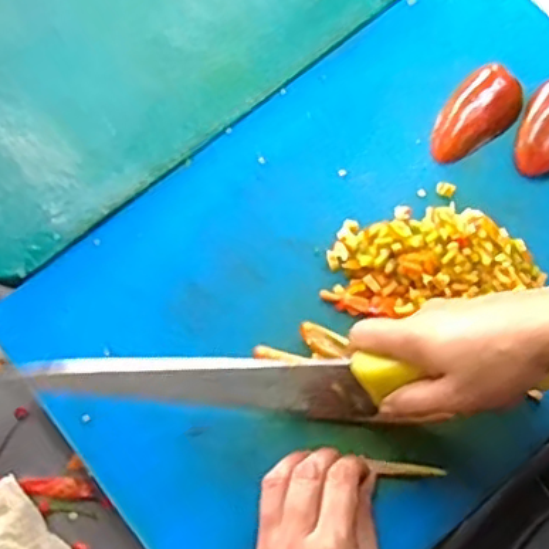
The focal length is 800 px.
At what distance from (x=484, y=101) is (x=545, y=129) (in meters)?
0.05

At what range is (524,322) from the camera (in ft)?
1.33

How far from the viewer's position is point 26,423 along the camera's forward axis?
55.1cm

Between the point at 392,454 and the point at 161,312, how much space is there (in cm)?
17.5

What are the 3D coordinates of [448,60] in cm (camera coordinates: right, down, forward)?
(12.8, -15.8, 57.0)

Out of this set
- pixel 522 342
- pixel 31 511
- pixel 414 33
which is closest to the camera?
pixel 522 342

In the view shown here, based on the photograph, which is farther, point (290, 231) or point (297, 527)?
point (290, 231)

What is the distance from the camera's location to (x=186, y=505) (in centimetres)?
50.9

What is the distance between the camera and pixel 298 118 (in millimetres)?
566

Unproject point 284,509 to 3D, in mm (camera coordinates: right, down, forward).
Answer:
(6, 130, 449)

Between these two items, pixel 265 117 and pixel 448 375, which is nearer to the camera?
pixel 448 375

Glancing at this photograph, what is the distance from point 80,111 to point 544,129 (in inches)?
12.85

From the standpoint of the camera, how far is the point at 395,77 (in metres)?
0.57

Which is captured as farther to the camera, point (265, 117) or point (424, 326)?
point (265, 117)

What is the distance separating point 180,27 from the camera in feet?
1.94

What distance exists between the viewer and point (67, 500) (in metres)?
0.53

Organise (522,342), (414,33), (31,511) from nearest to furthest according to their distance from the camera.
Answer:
(522,342), (31,511), (414,33)

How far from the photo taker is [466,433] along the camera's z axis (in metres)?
0.50

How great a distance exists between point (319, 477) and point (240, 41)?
31.7 cm

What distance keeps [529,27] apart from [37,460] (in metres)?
0.46

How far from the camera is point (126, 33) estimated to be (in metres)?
0.60

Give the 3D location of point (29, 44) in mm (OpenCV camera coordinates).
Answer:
(-180, -170, 603)

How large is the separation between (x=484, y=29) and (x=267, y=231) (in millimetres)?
222
